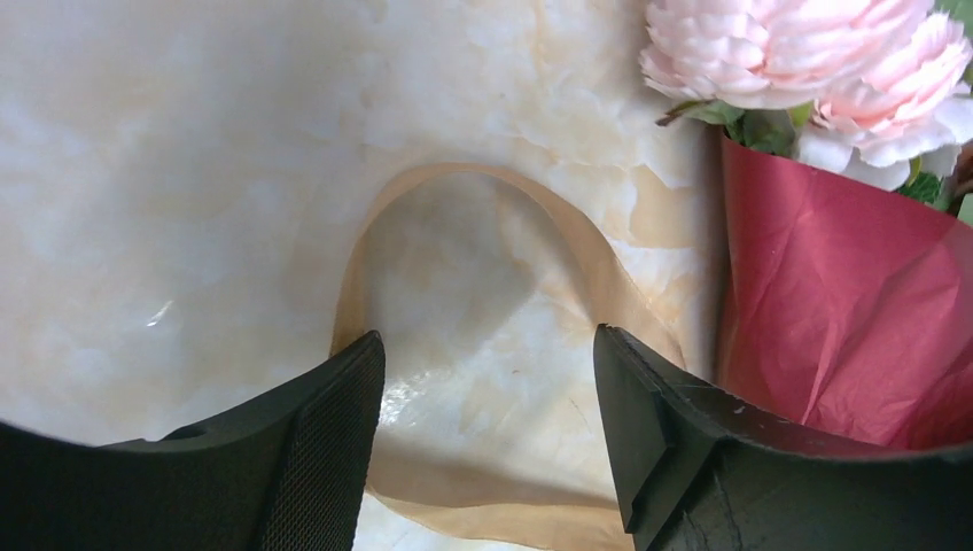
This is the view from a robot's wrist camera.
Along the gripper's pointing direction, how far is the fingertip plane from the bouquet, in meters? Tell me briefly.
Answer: Approx. 0.046 meters.
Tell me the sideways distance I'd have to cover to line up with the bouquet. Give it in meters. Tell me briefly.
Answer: 0.092 meters to the right to line up with the bouquet.
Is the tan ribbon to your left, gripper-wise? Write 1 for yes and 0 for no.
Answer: 0
